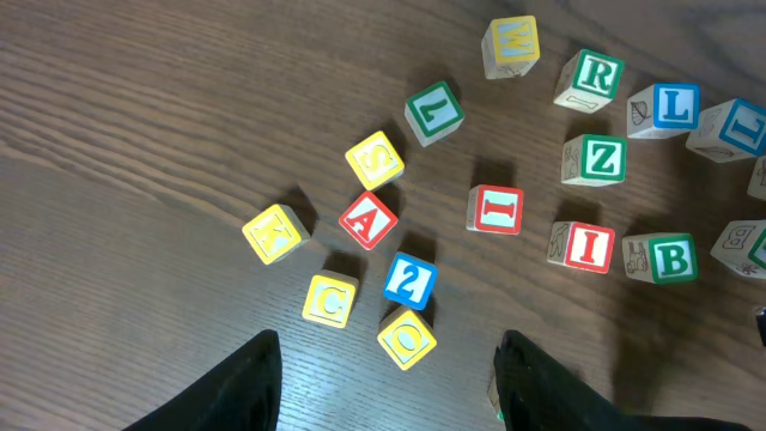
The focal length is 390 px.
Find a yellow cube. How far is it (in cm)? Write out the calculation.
Location: (374, 159)
Edges: (362, 141), (388, 181)
Span in the image = √((388 − 362)² + (181 − 141)²) = 48 px
Actual span ≈ 3.2 cm
Distance = focal length × actual span ÷ span in the image = 390 × 3.2 ÷ 48 = 26.0 cm
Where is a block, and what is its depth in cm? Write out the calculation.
Location: (591, 72)
Edges: (561, 74), (616, 90)
Span in the image = √((616 − 561)² + (90 − 74)²) = 57 px
Actual span ≈ 3.8 cm
Distance = focal length × actual span ÷ span in the image = 390 × 3.8 ÷ 57 = 26.0 cm
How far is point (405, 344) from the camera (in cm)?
25.4
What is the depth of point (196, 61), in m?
0.291
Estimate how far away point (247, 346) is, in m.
0.084
